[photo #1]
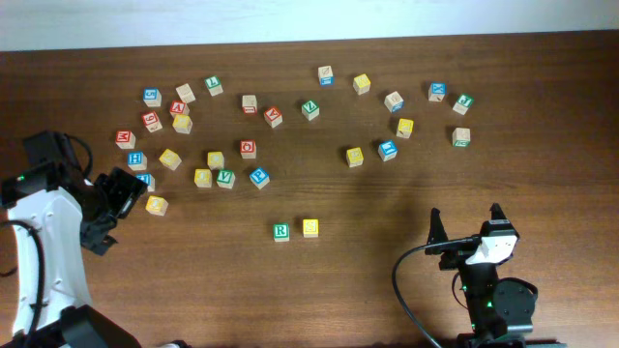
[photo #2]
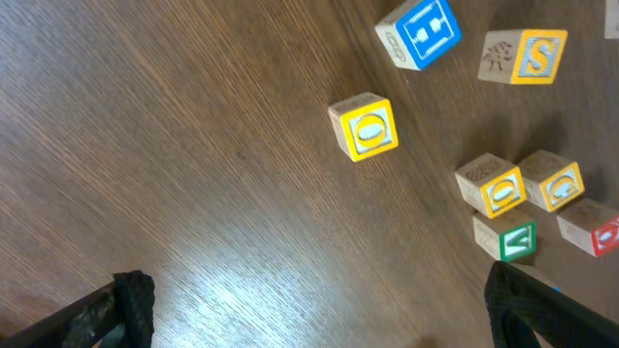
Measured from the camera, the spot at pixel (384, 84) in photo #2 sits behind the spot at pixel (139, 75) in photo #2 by 1.1 inches.
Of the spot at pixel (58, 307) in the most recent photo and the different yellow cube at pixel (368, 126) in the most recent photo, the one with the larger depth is the spot at pixel (58, 307) in the most recent photo.
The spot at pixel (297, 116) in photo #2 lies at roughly 8.0 inches from the camera.
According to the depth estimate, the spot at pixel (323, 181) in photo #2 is 8.8 inches from the camera.
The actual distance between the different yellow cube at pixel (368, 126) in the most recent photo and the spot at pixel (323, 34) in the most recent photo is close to 2.4 inches.
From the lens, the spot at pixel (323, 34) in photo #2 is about 7.4 inches away.
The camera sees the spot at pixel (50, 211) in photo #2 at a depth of 7.8 inches.
